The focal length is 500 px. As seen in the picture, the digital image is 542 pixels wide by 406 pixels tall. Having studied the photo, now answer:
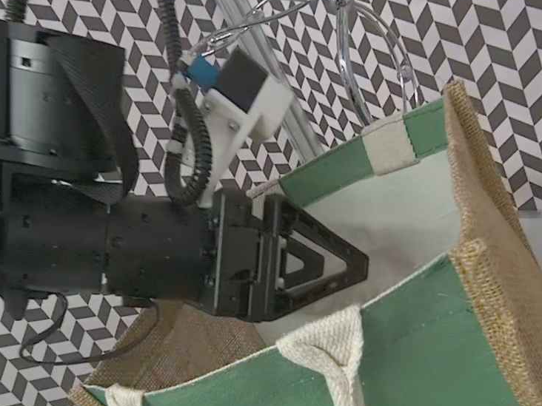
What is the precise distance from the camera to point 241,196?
0.918ft

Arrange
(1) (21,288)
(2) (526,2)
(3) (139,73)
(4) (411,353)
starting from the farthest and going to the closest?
(3) (139,73) > (2) (526,2) > (1) (21,288) > (4) (411,353)

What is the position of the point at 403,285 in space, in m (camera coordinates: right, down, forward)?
(0.049, 0.030, 0.187)

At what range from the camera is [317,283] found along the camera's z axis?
11.93 inches

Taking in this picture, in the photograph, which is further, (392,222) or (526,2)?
(526,2)

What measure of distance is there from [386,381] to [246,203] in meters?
0.118

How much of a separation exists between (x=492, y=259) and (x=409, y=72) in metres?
0.506

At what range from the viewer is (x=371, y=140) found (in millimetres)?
366

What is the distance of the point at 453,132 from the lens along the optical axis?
0.904 feet

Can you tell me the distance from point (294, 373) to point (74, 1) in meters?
0.641

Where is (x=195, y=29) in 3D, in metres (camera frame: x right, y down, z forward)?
(-0.113, -0.236, 0.784)

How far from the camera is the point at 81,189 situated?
25.8cm

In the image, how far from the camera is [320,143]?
33.28 inches

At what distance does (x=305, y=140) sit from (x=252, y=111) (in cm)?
54.6

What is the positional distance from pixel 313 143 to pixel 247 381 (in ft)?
2.183

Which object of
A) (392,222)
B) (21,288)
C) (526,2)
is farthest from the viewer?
(526,2)

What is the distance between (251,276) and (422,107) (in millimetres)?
154

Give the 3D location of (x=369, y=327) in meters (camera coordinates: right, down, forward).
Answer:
(0.039, 0.047, 0.195)

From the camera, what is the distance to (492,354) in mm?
199

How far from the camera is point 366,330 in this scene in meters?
0.195

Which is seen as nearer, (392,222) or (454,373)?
(454,373)

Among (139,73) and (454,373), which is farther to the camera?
(139,73)

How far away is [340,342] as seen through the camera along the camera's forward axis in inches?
7.46
